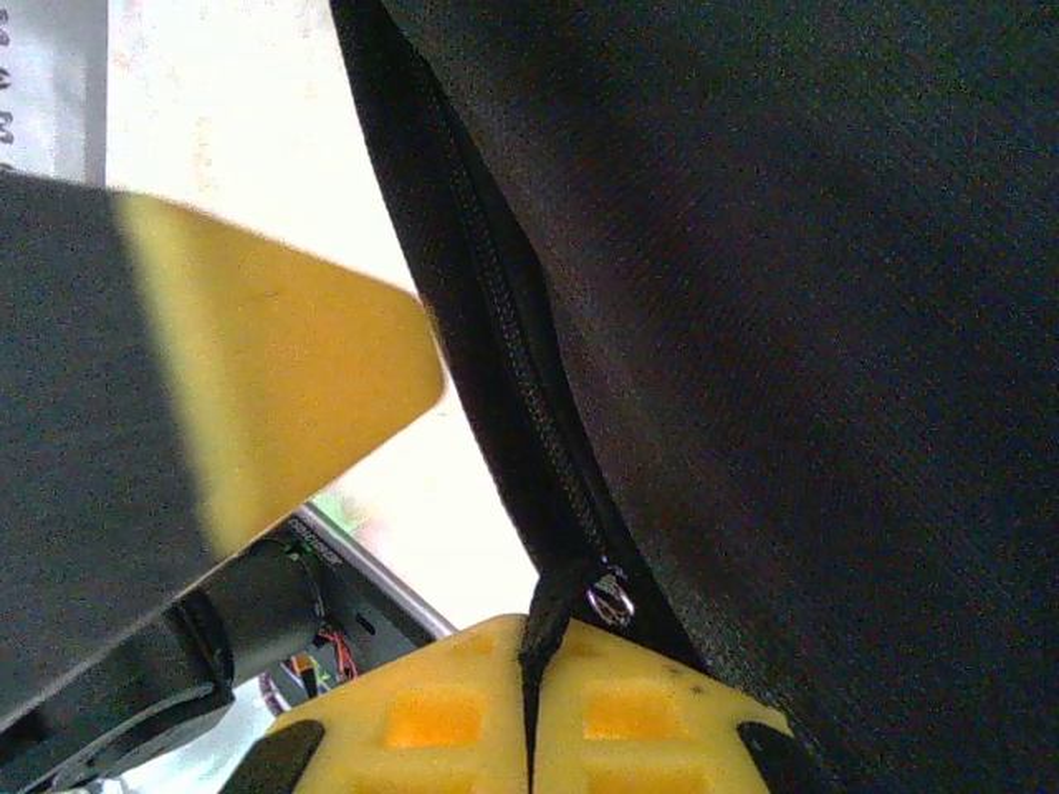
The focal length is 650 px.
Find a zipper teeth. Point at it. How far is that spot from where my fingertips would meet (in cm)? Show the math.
Where the fingertips would meet: pixel (534, 649), depth ≈ 9.3 cm
Zipper teeth: pixel (487, 260), depth ≈ 11.1 cm
Forward = object depth - fingertip depth = 11.1 - 9.3 = 1.8 cm
Right of the fingertips ≈ -0.8 cm
Down from the fingertips ≈ -6.0 cm
Straight-line distance = √(forward² + right² + down²) = √(1.8² + (-0.8)² + (-6.0)²) = 6.3 cm
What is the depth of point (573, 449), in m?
0.108
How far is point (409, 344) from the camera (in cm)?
8.3
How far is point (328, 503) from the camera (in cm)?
35.4
